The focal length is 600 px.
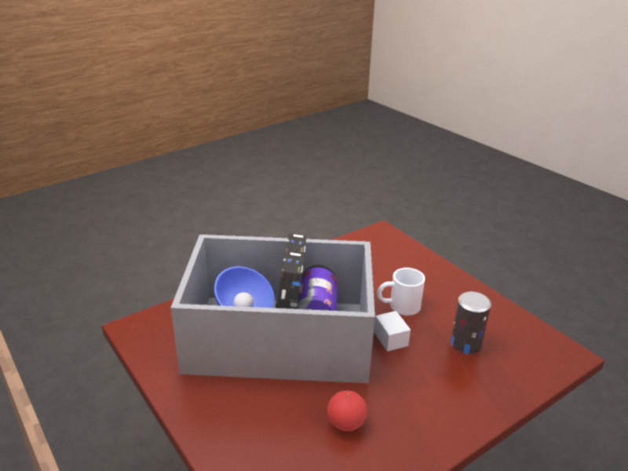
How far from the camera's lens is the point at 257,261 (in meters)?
1.356

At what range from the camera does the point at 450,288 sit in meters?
1.474

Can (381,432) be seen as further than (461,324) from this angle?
No

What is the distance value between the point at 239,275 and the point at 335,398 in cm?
37.2

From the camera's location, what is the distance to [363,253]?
1332mm

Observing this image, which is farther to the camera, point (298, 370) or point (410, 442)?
point (298, 370)

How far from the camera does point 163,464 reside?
1.771 meters

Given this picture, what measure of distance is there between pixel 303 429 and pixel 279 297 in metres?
0.249

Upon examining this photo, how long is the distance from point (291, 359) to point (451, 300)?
462mm

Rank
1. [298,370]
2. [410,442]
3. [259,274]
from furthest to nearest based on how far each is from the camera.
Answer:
[259,274] → [298,370] → [410,442]

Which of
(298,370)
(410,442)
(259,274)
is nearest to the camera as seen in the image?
(410,442)

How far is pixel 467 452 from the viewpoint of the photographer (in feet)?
3.485

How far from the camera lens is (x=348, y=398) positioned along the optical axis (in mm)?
1076

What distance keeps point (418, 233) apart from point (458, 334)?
1681mm

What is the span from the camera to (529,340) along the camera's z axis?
1.318m

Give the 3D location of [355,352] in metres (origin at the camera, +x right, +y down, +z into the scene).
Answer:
(0.081, 0.224, 1.157)

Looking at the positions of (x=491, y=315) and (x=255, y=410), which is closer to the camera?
(x=255, y=410)

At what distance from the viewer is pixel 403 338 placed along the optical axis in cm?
127.5

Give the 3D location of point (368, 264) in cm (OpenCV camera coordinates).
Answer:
(11.4, 6.1, 125.3)

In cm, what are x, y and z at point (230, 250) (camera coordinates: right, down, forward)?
(-18.7, 3.2, 134.3)

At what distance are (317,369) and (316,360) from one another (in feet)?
0.075

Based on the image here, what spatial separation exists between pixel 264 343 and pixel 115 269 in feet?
5.381

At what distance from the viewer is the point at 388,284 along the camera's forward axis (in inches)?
53.65
